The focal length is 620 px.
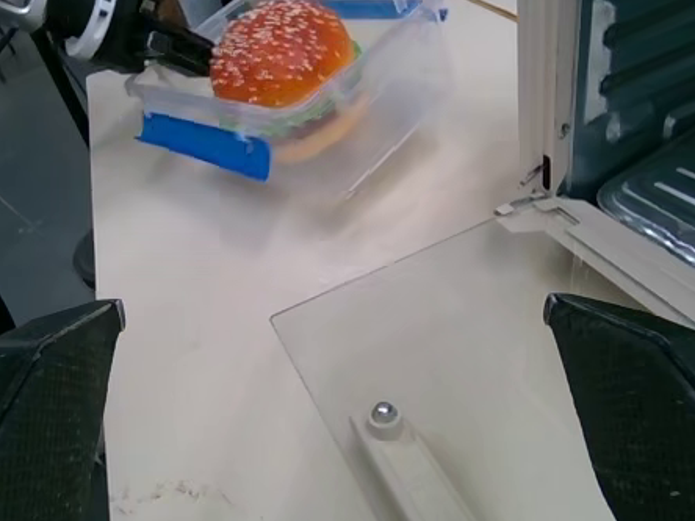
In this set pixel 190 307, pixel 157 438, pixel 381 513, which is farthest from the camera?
pixel 190 307

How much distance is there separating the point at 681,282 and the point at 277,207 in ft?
0.77

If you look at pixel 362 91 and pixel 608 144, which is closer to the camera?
pixel 608 144

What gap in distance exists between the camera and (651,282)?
250 mm

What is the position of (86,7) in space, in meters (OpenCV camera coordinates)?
(-0.163, -0.158, 0.374)

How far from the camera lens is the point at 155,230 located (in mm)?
401

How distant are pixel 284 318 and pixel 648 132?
0.20 metres

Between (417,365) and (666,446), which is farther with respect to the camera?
(417,365)

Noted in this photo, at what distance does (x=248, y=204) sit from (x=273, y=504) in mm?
220

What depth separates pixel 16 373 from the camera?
0.07 meters

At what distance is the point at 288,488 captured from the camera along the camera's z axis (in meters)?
0.24

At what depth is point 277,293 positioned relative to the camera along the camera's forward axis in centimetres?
33.3

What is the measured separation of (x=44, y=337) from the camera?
0.236 ft

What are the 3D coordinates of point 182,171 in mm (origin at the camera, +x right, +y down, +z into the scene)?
(-124, -67, 455)

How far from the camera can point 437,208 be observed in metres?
0.37

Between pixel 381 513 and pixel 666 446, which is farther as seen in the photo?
pixel 381 513

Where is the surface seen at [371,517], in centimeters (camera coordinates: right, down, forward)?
(0.8, 9.2, 22.2)

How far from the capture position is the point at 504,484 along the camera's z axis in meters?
0.22

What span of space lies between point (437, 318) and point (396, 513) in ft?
0.33

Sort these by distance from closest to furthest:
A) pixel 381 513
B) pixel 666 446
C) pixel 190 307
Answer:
1. pixel 666 446
2. pixel 381 513
3. pixel 190 307

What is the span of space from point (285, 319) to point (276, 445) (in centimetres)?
7.6

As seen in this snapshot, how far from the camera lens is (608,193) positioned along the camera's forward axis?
29.4 centimetres

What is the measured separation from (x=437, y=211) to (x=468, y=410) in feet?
0.47
